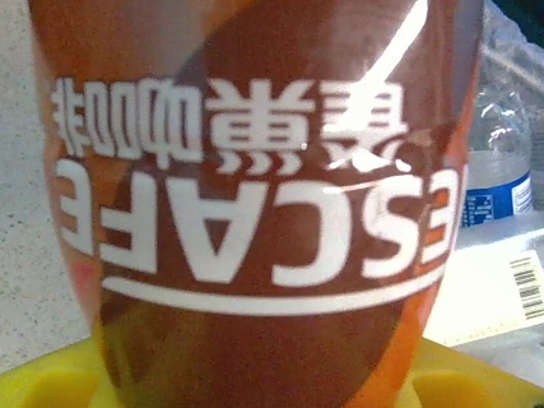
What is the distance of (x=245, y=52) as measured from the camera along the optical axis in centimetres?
4.5

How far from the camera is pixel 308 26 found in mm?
45

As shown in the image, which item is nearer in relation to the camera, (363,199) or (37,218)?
(363,199)

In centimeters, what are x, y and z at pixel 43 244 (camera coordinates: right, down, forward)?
(-18.9, 3.3, 40.4)

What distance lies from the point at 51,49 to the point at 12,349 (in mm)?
366

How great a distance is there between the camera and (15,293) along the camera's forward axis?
1.231ft

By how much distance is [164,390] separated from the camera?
0.177ft

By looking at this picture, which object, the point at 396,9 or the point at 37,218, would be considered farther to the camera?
the point at 37,218

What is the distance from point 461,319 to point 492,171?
0.308ft

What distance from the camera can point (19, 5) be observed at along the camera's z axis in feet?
1.712

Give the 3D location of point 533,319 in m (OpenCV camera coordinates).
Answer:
(0.119, 0.052, 0.234)

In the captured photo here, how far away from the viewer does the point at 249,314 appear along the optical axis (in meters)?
0.050

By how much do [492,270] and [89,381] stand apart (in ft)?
0.696

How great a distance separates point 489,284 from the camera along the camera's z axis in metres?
0.237

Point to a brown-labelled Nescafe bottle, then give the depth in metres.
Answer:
(255,181), 0.047 metres

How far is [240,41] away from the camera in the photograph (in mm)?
45
